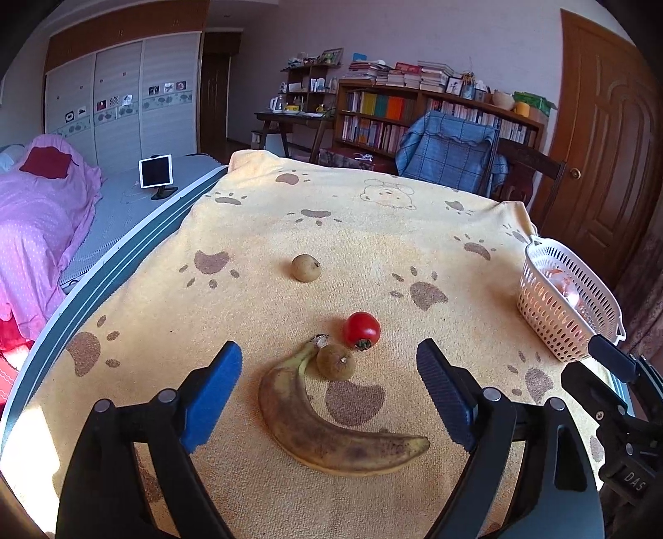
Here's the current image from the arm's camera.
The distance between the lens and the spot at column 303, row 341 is 0.20 metres.
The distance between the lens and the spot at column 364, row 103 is 1.72 metres.
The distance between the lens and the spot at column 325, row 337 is 0.20 metres.
